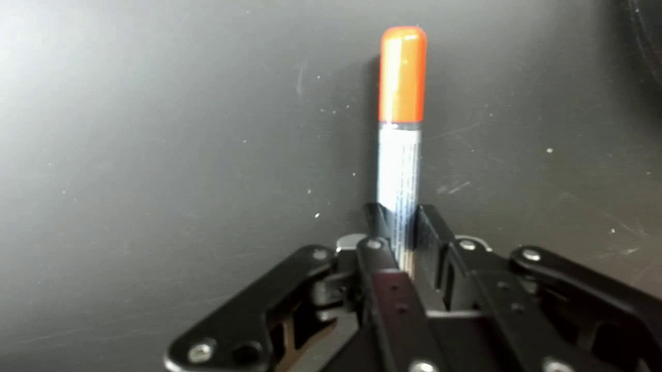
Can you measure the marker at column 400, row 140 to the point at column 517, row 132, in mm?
73
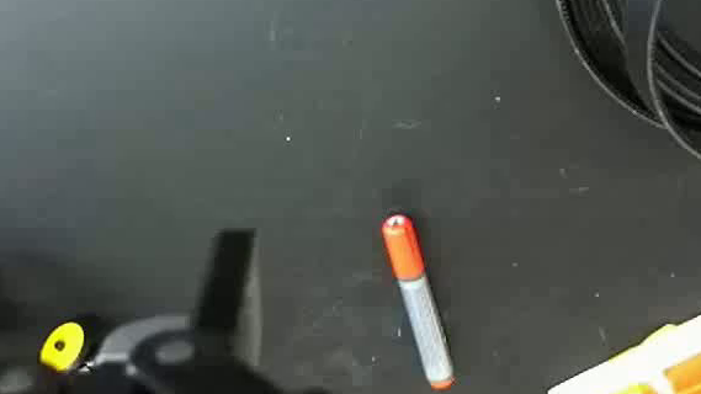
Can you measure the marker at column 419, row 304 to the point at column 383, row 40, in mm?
172
